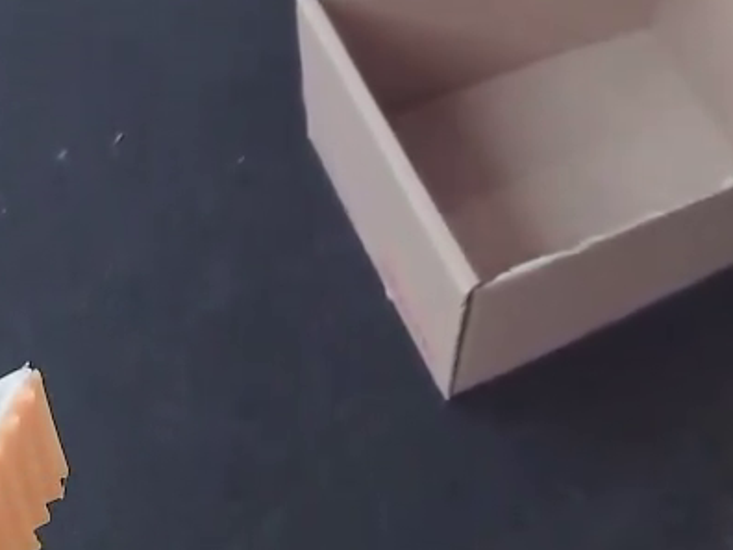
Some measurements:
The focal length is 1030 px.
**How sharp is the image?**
Somewhat soft and blurry

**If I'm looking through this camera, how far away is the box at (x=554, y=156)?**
416 millimetres

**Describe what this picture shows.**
An open, empty cardboard box sits on a dark surface, with part of an orange and white object at the lower left edge.

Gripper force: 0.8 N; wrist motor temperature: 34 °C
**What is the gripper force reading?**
0.8 N

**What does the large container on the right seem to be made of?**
Cardboard

